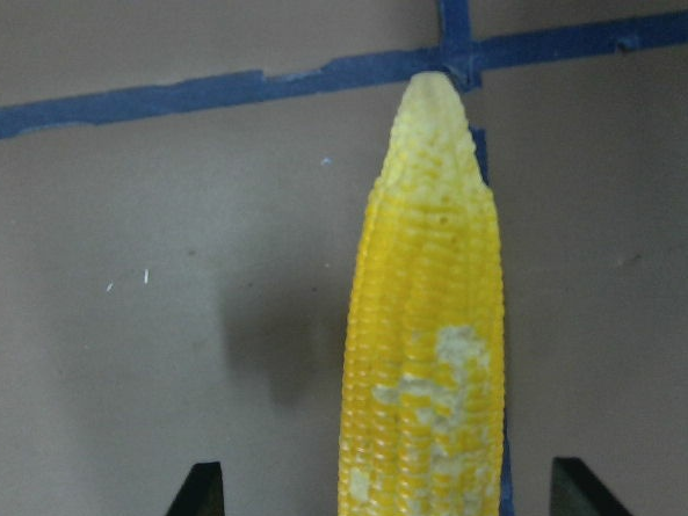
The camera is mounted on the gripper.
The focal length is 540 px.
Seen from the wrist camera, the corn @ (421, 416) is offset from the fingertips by 0.9 cm right.
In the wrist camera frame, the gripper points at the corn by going up.
